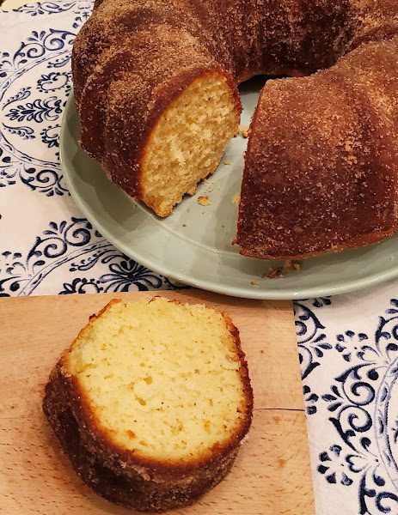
Width-wise, the bundt cake at <151, 402> comes in at nine centimetres.
The bundt cake at <151, 402> sits thirty-nine centimetres from the camera.
